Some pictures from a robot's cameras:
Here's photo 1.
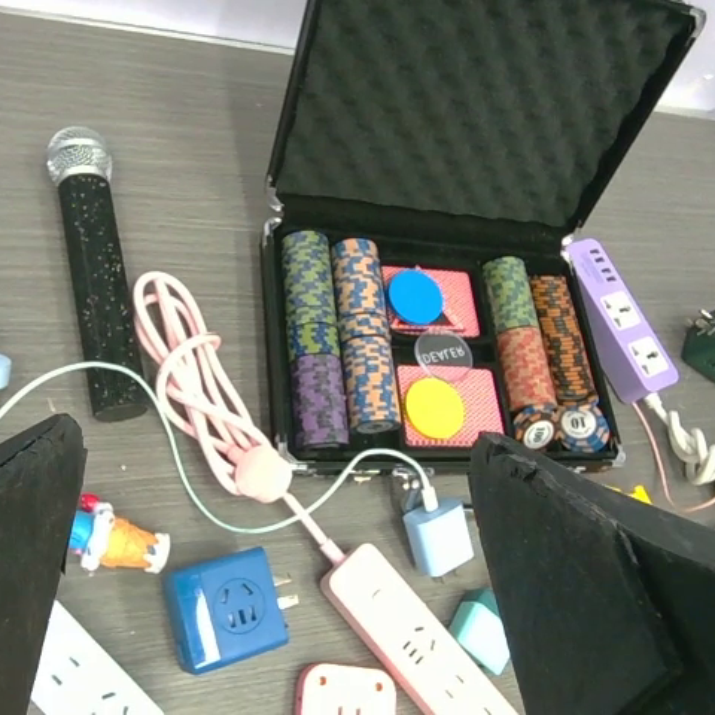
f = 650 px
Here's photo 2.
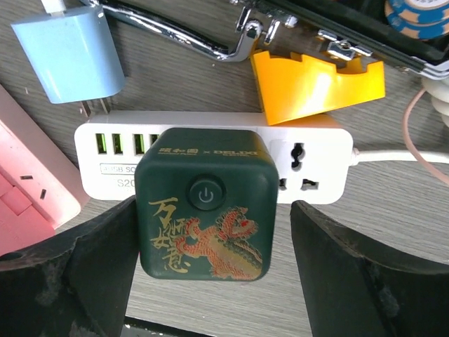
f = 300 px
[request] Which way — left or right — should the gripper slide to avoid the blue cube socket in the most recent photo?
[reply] right
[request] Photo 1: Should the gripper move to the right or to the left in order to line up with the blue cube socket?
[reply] left
